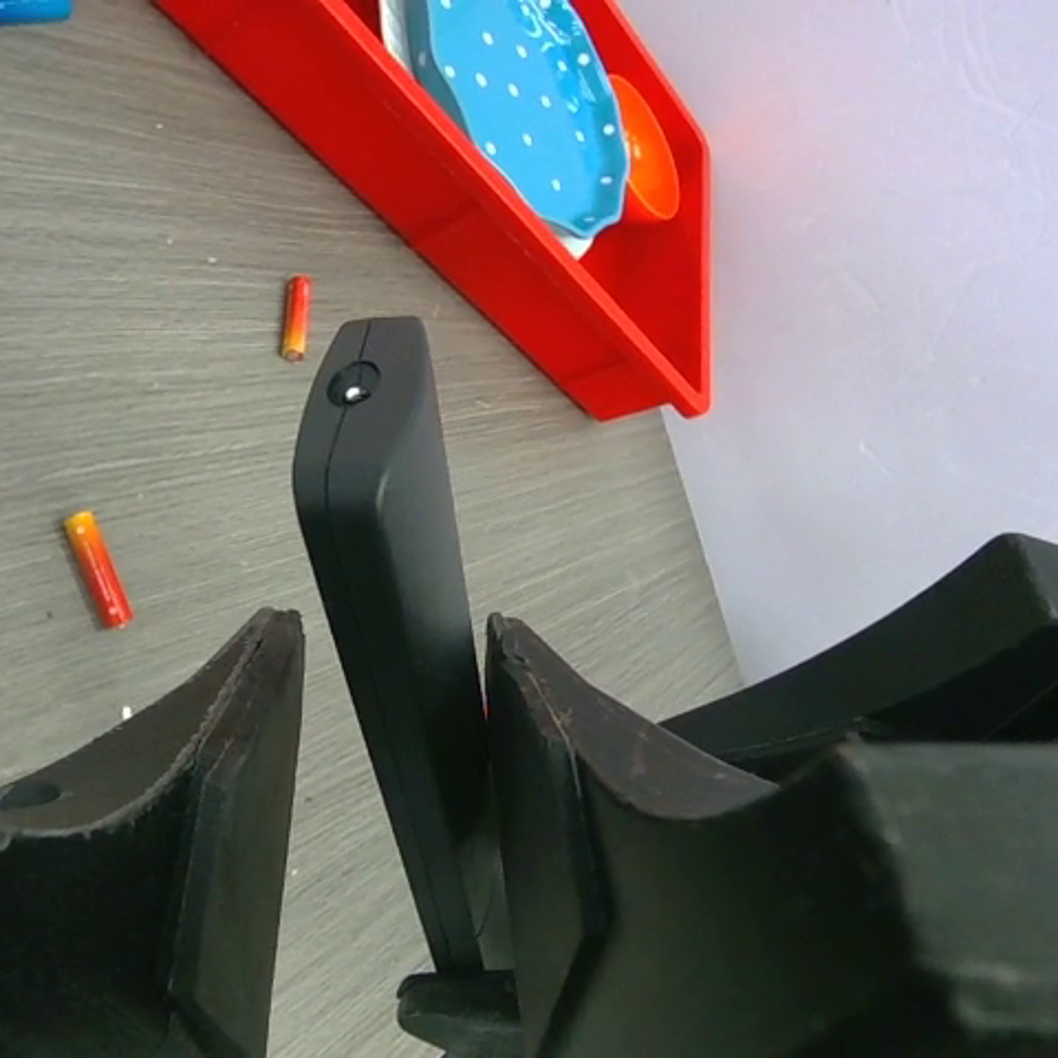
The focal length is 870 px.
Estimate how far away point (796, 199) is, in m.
0.66
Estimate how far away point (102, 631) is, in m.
0.31
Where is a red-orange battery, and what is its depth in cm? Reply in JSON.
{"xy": [84, 534], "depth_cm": 30.6}
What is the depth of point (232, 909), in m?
0.09
